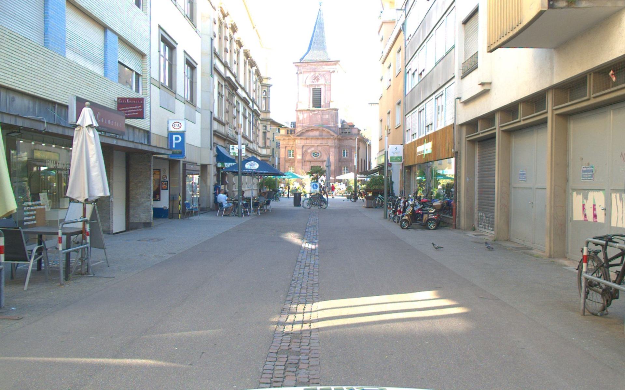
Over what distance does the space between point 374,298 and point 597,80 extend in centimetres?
625

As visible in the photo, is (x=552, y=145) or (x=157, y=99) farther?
(x=157, y=99)

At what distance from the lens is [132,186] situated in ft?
62.1

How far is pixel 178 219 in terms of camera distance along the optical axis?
2373 cm

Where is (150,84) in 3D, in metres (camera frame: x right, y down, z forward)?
(-6.04, -3.68, 18.95)

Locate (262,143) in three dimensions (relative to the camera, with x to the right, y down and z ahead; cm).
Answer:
(-601, -500, 5737)

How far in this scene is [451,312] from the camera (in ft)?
21.9

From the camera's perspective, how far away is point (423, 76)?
26.3 m

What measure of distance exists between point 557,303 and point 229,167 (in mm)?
26406

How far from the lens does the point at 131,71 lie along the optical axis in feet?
59.1

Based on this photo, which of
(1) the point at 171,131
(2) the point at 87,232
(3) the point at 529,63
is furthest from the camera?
(1) the point at 171,131

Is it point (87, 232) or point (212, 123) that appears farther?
point (212, 123)

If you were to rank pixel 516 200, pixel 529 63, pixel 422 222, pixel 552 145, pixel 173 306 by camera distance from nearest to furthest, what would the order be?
pixel 173 306 < pixel 552 145 < pixel 529 63 < pixel 516 200 < pixel 422 222

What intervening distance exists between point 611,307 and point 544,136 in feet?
26.2

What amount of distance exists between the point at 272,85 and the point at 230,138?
2356cm

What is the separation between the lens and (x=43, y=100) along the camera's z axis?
11708mm

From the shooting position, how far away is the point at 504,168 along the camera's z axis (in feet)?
50.5

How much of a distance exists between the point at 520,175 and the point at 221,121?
21995 mm

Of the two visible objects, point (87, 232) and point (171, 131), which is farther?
point (171, 131)

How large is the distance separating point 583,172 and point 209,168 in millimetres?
22182

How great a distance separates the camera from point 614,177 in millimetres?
10089

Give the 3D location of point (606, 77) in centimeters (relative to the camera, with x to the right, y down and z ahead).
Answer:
(548, -206, 997)

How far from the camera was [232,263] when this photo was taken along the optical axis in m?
10.8
